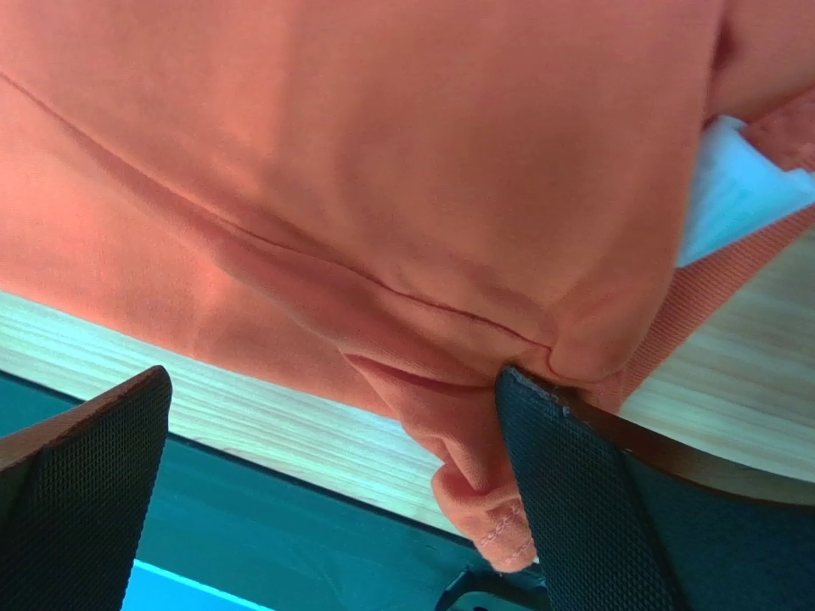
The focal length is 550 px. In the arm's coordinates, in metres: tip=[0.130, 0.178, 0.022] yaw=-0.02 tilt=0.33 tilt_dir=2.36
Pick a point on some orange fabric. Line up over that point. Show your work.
Orange fabric: at (344, 192)
Where the gripper would land: (341, 354)
Gap right in the image ≈ 0.001 m
Gap up in the image ≈ 0.048 m
Image right, in the arm's axes = (cos(yaw), sin(yaw)) = (cos(-0.02), sin(-0.02)) = (1.000, -0.020)
Image up, in the arm's axes = (-sin(yaw), cos(yaw)) = (0.020, 1.000)
Move = gap right × image right + gap up × image up = 0.001 × (1.000, -0.020) + 0.048 × (0.020, 1.000) = (0.002, 0.048) m
Target = tip + move = (0.130, 0.178) + (0.002, 0.048) = (0.132, 0.226) m
Distance to move = √(0.002² + 0.048²) = 0.048 m
Lined up already (within 0.02 m)? 0.048 ≥ 0.02, so no
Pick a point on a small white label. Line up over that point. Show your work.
Small white label: at (748, 193)
Where the gripper would land: (341, 354)
Gap right in the image ≈ 0.077 m
Gap up in the image ≈ 0.061 m
Image right, in the arm's axes = (cos(yaw), sin(yaw)) = (cos(-0.02), sin(-0.02)) = (1.000, -0.020)
Image up, in the arm's axes = (-sin(yaw), cos(yaw)) = (0.020, 1.000)
Move = gap right × image right + gap up × image up = 0.077 × (1.000, -0.020) + 0.061 × (0.020, 1.000) = (0.078, 0.059) m
Target = tip + move = (0.130, 0.178) + (0.078, 0.059) = (0.208, 0.237) m
Distance to move = √(0.078² + 0.059²) = 0.098 m
Lined up already (within 0.02 m)? 0.098 ≥ 0.02, so no
